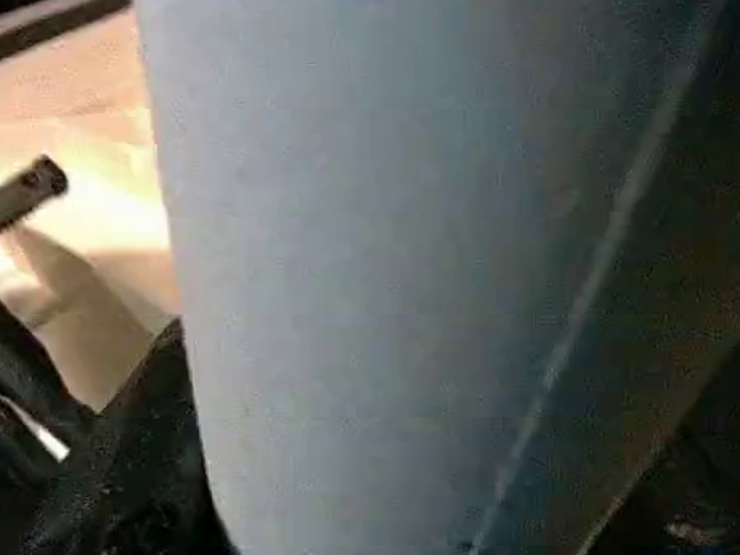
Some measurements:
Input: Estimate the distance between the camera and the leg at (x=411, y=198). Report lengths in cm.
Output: 4.3
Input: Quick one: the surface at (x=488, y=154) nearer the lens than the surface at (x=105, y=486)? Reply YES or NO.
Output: YES.
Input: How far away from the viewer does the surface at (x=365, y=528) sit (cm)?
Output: 6.2
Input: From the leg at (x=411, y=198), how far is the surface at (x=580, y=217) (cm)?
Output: 1.1
